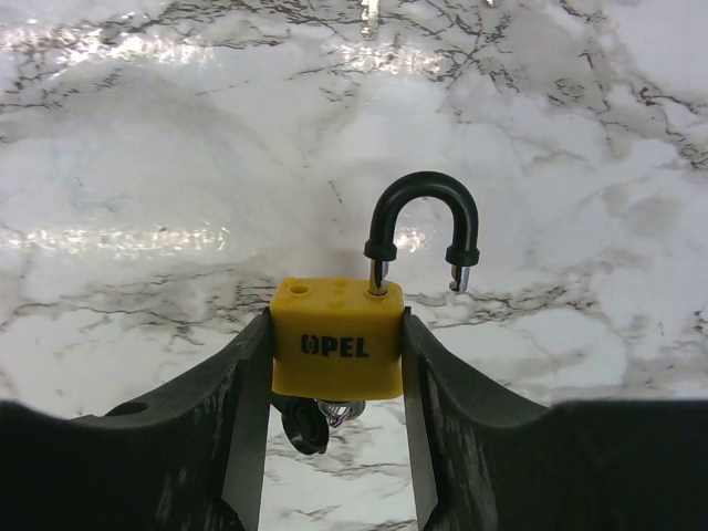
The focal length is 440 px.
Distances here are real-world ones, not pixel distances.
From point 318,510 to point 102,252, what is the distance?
0.190 meters

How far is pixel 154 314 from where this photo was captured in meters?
0.199

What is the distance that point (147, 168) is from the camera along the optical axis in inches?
6.88

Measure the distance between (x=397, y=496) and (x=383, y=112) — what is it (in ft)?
0.722

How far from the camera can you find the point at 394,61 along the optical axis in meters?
0.170

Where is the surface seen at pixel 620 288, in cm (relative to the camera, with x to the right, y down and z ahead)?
(13.6, 1.1, 22.3)

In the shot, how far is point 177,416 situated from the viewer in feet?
0.222

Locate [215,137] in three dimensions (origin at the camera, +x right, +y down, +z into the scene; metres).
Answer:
(-0.057, -0.052, 0.173)

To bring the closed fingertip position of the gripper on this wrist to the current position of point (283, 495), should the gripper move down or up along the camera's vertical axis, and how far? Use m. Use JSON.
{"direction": "down", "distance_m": 0.113}

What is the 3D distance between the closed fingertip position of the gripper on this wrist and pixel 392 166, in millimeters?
76

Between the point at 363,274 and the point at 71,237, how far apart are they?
0.127 metres

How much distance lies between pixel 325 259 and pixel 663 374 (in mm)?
209

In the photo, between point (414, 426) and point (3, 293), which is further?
point (3, 293)

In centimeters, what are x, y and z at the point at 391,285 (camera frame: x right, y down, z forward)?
(1.2, 0.6, 15.1)

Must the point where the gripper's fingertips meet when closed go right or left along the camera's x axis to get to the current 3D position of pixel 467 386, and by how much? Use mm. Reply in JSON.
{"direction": "right", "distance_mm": 28}

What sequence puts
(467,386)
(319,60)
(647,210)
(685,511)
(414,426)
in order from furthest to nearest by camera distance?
(647,210) > (319,60) > (414,426) > (467,386) > (685,511)

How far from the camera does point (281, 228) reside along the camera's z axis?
0.626 feet

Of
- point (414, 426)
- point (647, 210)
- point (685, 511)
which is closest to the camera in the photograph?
point (685, 511)

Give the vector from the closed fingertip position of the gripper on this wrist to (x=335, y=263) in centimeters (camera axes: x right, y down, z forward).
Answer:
(-0.4, -2.1, 5.1)

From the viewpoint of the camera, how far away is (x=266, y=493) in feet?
0.819

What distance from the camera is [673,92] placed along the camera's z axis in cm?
18.7

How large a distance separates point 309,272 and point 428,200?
2.48 inches

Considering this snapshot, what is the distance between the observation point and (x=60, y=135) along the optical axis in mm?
167

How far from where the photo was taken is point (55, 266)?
0.609ft

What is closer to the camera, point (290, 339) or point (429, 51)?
point (290, 339)

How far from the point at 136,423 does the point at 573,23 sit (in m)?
0.202

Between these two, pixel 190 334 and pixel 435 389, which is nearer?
pixel 435 389
